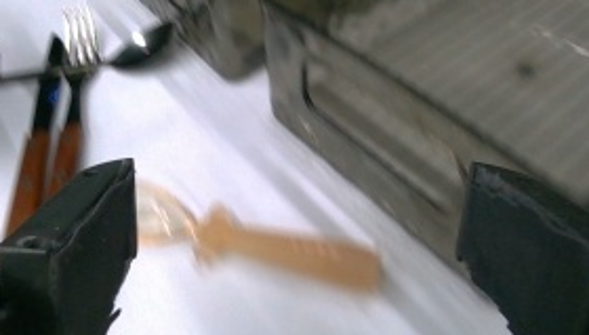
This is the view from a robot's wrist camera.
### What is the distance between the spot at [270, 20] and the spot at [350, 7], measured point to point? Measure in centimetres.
A string stretched from the spot at [270, 20] to the spot at [350, 7] would measure 7.1 cm.

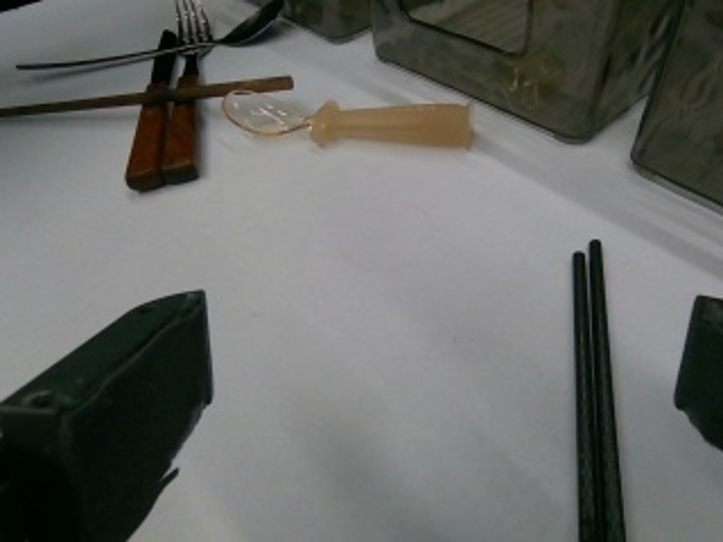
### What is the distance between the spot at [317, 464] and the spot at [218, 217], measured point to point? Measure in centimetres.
A string stretched from the spot at [317, 464] to the spot at [218, 217] would measure 12.4 cm.

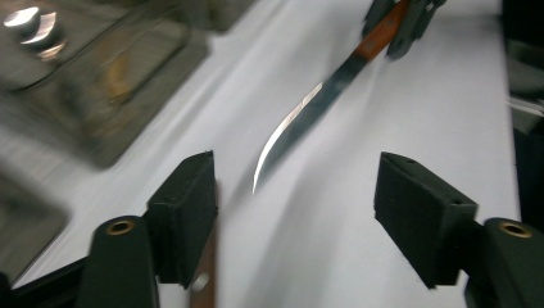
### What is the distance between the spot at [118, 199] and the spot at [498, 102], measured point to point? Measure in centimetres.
A string stretched from the spot at [118, 199] to the spot at [498, 102] would measure 31.0 cm.

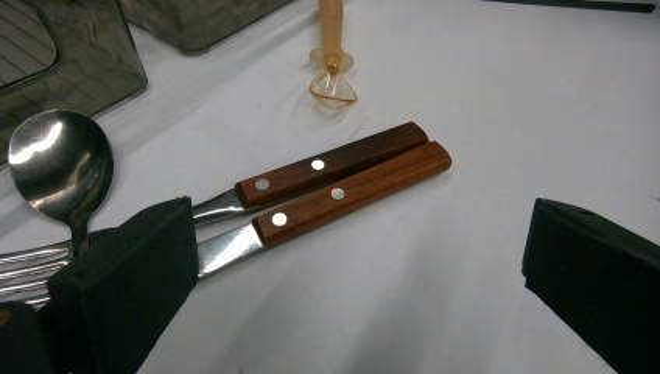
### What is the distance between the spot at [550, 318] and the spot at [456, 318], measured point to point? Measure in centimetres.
A string stretched from the spot at [550, 318] to the spot at [456, 318] would measure 3.9 cm.

